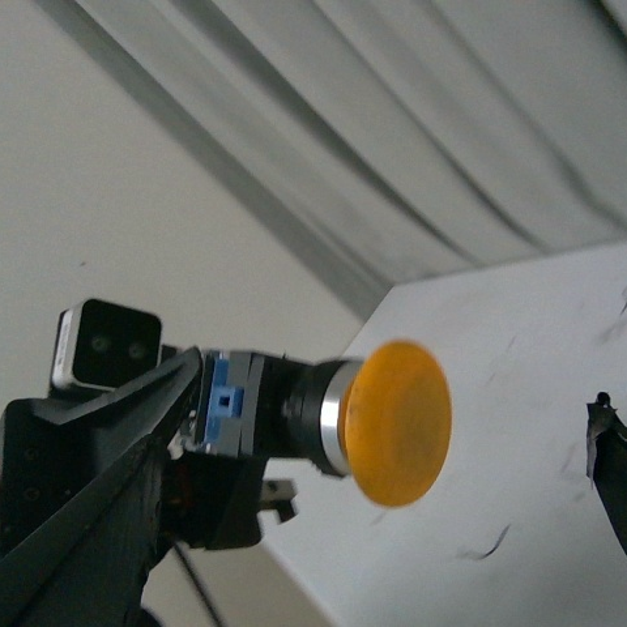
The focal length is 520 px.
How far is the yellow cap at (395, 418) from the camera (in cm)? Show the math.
Physical span ≈ 3.9 cm
Edge pixels: (395, 341), (395, 506)
Span in the image = 506 − 341 = 165 px
Depth = focal length × physical span ÷ span in the image = 520 × 3.9 ÷ 165 = 12.3 cm
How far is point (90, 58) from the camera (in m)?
0.79
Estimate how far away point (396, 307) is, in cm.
88.0
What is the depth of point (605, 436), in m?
0.09
